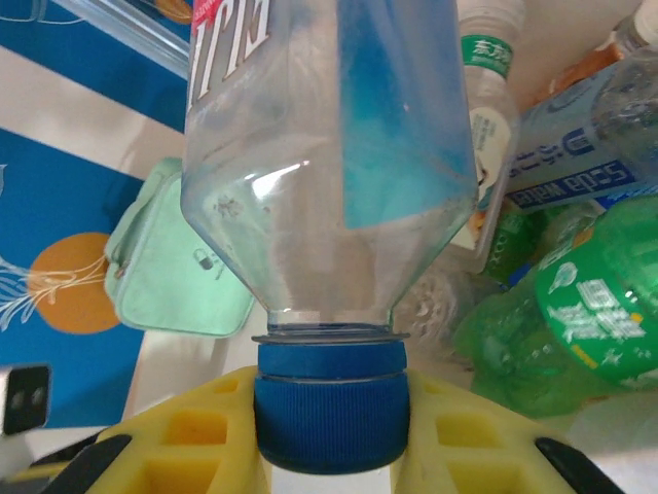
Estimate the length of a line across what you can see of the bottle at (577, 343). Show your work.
Actual span ≈ 6.0 cm
Endpoints: (551, 252), (593, 398)
Span in pixels = √((593 − 551)² + (398 − 252)²) = 152 px
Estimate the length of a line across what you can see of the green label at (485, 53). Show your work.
Actual span ≈ 1.8 cm
Endpoints: (481, 65), (491, 36)
Span in pixels = √((491 − 481)² + (65 − 36)²) = 31 px
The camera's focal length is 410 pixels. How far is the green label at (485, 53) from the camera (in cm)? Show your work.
Distance = focal length × actual span / span in pixels = 410 × 1.8 / 31 = 23.8 cm
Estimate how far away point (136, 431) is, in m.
0.064
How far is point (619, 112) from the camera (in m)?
0.187
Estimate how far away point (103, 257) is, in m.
0.650
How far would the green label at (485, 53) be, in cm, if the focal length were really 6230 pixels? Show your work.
Distance = focal length × actual span / span in pixels = 6230 × 1.8 / 31 = 361.7 cm
